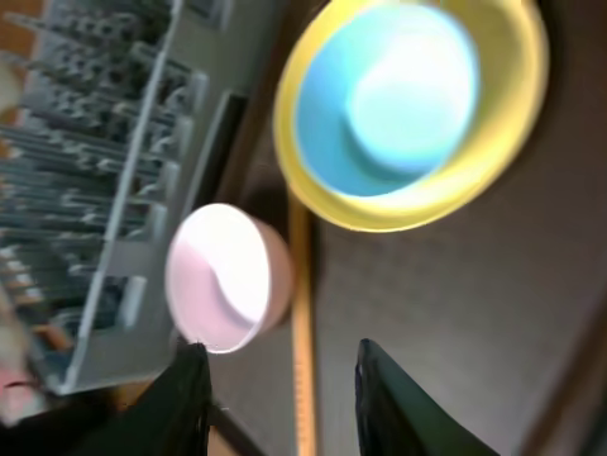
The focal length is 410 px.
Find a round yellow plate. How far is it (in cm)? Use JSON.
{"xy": [501, 23], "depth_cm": 24.0}
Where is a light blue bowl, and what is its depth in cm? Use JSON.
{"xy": [392, 80], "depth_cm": 28.7}
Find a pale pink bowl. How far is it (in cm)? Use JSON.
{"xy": [229, 266], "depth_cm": 37.7}
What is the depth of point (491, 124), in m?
0.242
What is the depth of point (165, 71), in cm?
31.7
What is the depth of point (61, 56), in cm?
61.7
